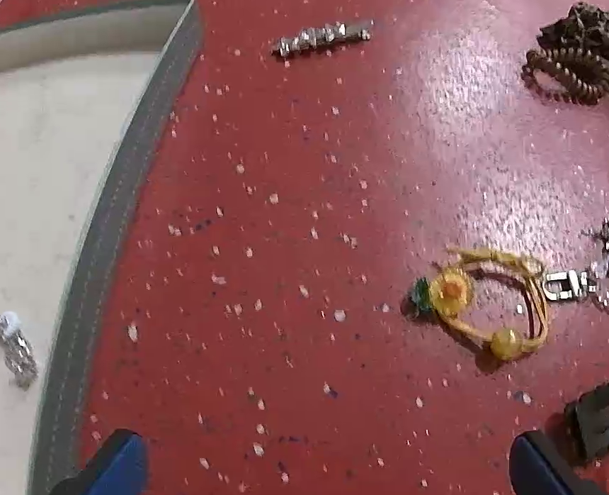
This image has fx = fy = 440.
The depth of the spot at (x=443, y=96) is 23.0 cm.
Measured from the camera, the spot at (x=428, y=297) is 16.7 cm away.
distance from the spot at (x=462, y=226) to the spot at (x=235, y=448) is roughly 13.6 cm
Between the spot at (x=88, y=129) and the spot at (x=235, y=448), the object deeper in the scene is the spot at (x=88, y=129).
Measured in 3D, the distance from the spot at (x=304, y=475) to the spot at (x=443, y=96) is 20.6 cm.
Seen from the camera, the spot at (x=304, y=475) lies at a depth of 14.3 cm.
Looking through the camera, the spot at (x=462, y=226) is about 19.1 cm away.
